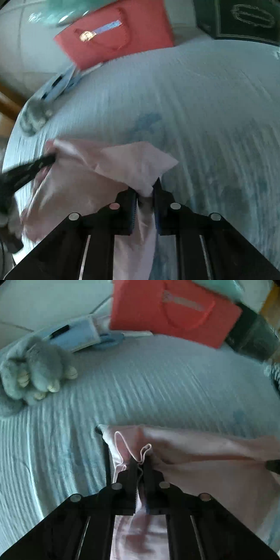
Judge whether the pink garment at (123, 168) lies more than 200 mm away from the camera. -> Nope
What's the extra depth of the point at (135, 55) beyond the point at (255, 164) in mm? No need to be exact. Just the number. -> 156
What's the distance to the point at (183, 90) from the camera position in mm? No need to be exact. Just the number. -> 175
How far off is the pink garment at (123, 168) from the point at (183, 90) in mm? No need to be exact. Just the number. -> 137
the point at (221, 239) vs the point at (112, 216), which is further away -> point at (112, 216)
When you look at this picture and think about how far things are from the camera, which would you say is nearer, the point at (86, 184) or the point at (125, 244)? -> point at (125, 244)
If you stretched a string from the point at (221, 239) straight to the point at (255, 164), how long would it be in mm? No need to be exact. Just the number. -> 110
